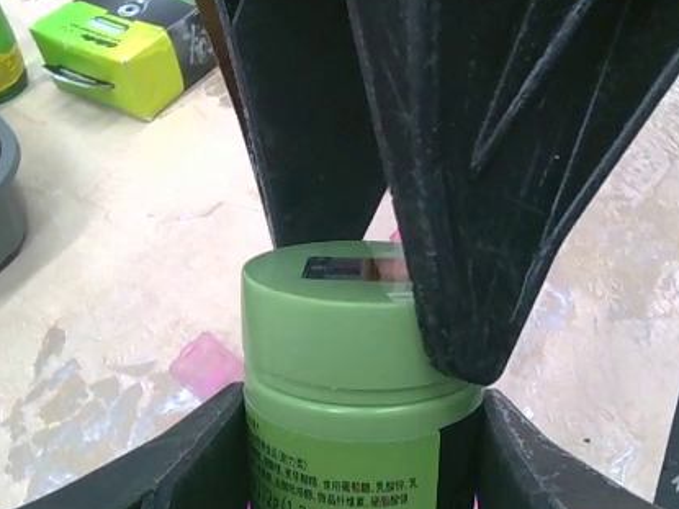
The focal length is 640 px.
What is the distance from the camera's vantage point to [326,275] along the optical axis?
4.65 inches

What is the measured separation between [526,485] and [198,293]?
32.8 centimetres

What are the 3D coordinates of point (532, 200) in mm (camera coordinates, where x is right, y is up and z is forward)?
(31, 9, 102)

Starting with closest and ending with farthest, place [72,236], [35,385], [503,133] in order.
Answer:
[503,133] < [35,385] < [72,236]

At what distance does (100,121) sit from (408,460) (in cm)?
47.0

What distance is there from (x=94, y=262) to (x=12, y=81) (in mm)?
209

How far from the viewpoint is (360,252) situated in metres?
0.133

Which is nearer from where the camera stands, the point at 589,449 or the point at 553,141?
the point at 553,141

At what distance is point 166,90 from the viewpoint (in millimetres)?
513

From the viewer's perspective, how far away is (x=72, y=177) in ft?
1.550

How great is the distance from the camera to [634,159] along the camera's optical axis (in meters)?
0.456

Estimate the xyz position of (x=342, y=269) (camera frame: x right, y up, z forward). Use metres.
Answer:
(0.001, -0.003, 0.123)

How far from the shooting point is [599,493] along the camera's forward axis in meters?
0.081

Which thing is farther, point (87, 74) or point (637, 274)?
point (87, 74)

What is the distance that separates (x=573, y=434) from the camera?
31.6 cm

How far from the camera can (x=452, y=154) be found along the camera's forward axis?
0.297 ft

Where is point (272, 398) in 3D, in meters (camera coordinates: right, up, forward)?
(-0.012, -0.026, 0.114)

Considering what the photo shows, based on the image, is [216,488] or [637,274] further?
[637,274]

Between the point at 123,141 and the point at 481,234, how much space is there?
1.460 feet

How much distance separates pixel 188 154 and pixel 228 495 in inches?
15.43

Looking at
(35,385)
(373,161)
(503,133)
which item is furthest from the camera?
(35,385)

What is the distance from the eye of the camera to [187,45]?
0.516 meters

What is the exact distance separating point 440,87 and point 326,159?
59 millimetres
